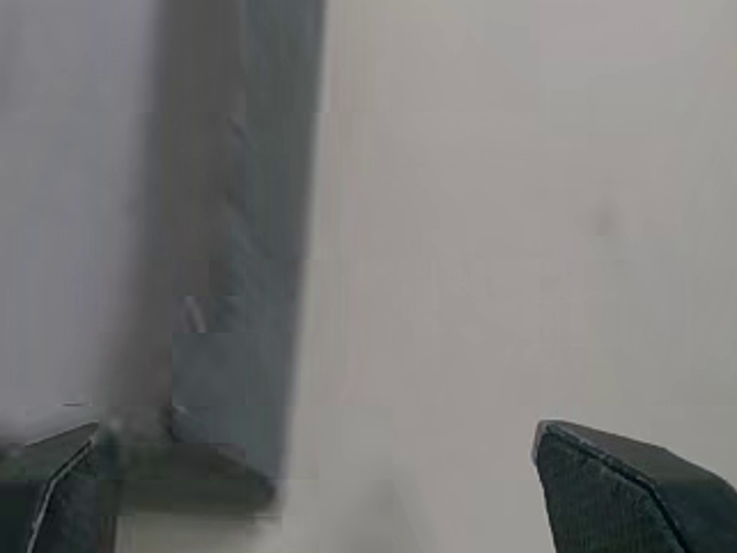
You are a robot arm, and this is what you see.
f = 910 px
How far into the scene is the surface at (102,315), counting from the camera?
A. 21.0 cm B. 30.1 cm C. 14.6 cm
C
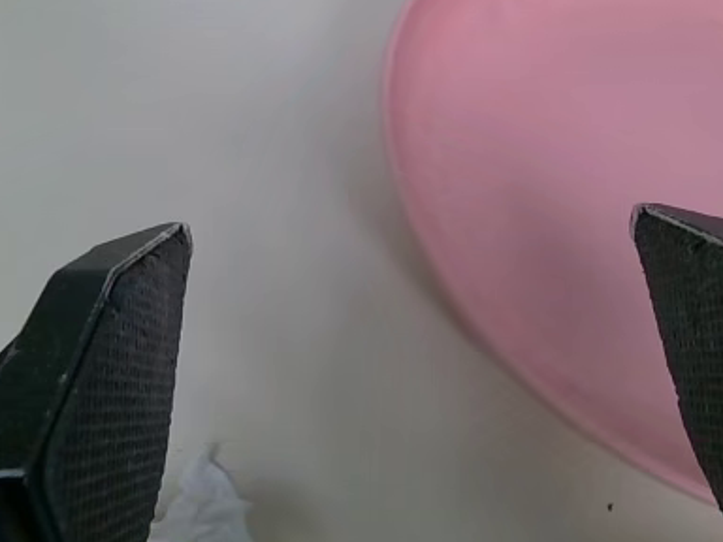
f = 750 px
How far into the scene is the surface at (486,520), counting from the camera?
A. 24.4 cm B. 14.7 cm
B
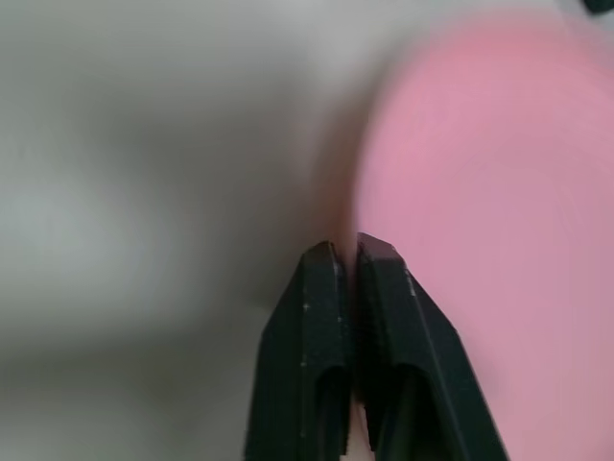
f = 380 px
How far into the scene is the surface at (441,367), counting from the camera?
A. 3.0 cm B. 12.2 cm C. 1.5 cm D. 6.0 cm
D
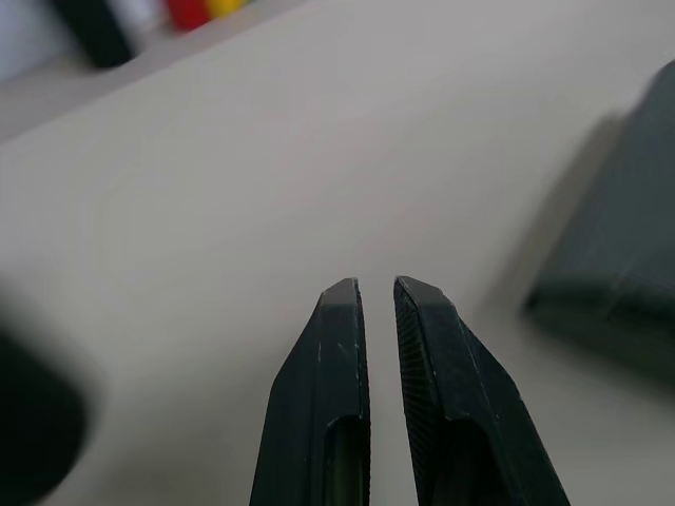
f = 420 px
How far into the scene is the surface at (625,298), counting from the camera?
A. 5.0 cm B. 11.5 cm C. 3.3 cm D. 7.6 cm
B
